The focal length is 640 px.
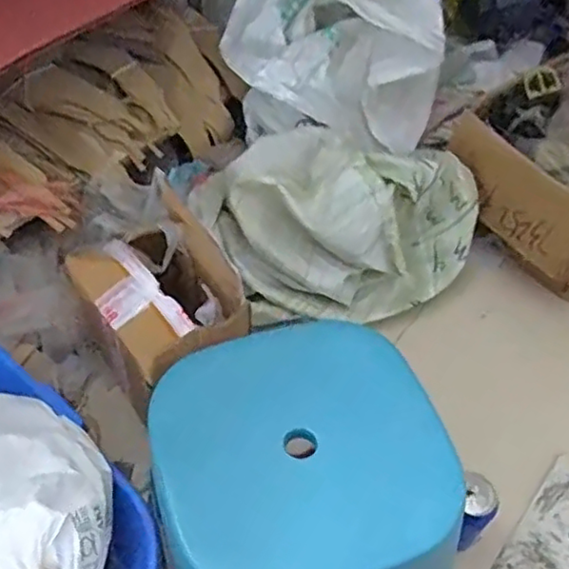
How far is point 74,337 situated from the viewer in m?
0.925

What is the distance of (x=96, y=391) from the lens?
917 millimetres

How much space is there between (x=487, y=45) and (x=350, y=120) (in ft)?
1.487

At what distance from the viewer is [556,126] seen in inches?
39.52

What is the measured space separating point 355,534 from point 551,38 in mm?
1266

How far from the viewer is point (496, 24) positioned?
1461 mm

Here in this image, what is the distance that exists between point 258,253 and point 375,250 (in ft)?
0.563

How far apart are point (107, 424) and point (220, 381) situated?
0.389 metres

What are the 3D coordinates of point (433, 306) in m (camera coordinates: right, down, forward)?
(0.235, 0.039, 1.042)

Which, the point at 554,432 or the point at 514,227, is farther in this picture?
the point at 514,227

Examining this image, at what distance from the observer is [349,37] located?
1300 mm

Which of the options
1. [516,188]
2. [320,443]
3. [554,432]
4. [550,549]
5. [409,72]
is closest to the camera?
[320,443]

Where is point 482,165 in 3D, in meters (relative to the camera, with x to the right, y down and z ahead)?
(0.308, -0.181, 1.061)

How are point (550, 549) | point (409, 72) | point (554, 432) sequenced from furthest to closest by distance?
point (409, 72) → point (554, 432) → point (550, 549)

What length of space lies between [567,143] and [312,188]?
363mm

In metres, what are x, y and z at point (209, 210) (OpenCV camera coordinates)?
(-0.113, -0.107, 0.978)

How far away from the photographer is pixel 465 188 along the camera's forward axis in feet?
3.458

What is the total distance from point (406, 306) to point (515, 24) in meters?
0.765

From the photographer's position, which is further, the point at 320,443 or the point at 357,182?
the point at 357,182

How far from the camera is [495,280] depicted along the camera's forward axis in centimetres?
109.4

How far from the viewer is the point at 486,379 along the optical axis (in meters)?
0.964

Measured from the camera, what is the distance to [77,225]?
972 millimetres

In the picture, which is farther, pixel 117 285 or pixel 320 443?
pixel 117 285
